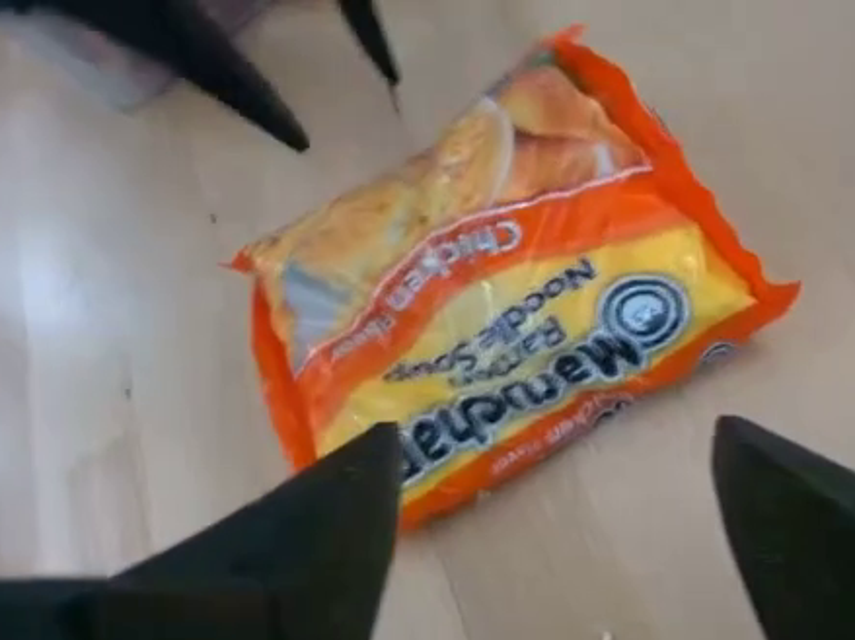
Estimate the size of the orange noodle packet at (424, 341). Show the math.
Actual size: about 13.8 cm
Opposite edges: (281, 440), (686, 163)
Size in the image = sqrt((686 - 281)^2 + (440 - 163)^2) = 491 px
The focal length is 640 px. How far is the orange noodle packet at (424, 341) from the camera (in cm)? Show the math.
Depth = focal length * actual size / size in the image = 640 * 13.8 / 491 = 18.0 cm
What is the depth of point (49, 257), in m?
0.28
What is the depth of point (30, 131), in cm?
32.2
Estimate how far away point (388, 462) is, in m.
0.09
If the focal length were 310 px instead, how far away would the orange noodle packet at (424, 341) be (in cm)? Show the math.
Depth = focal length * actual size / size in the image = 310 * 13.8 / 491 = 8.7 cm
